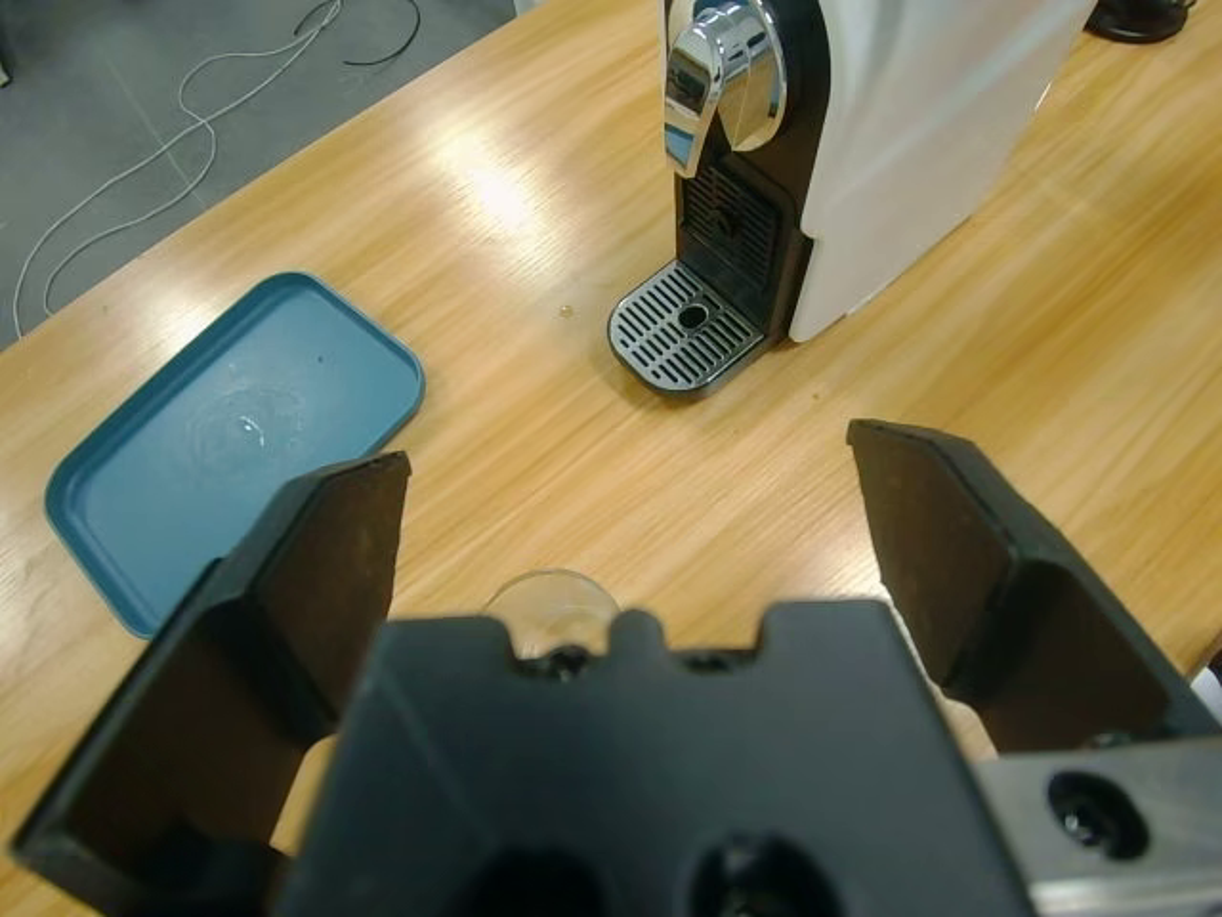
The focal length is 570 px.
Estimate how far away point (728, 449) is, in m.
0.353
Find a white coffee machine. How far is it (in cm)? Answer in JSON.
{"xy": [842, 132], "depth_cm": 21.9}
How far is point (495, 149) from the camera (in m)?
0.454
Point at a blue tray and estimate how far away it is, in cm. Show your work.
Location: (291, 386)
Opposite edges: (78, 562), (369, 323)
Span in pixels = √((369 − 78)² + (562 − 323)²) = 377 px
True span ≈ 24.2 cm
Distance = focal length × true span / span in pixels = 570 × 24.2 / 377 = 36.6 cm
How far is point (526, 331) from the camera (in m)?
0.396
